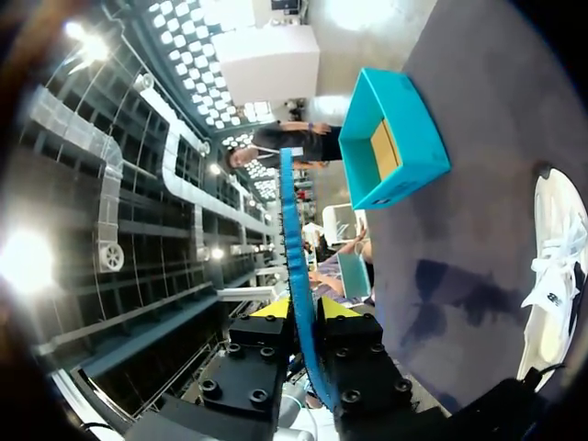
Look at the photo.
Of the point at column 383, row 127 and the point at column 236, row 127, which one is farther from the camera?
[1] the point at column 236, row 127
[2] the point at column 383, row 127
[1] the point at column 236, row 127

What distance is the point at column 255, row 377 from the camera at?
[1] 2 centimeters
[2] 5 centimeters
[2] 5 centimeters

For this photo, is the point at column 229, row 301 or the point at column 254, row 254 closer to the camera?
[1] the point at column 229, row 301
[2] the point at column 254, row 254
[1] the point at column 229, row 301

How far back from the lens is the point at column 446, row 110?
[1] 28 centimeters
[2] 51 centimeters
[1] 28 centimeters

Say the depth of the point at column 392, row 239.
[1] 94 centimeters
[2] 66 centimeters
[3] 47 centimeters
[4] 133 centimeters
[2] 66 centimeters

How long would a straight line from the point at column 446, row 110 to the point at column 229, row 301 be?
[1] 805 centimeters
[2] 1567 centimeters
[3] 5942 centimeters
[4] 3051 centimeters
[1] 805 centimeters

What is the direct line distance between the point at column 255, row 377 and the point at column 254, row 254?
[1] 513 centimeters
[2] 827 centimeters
[2] 827 centimeters

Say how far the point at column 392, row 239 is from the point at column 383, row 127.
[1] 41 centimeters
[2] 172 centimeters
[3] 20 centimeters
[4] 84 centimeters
[1] 41 centimeters

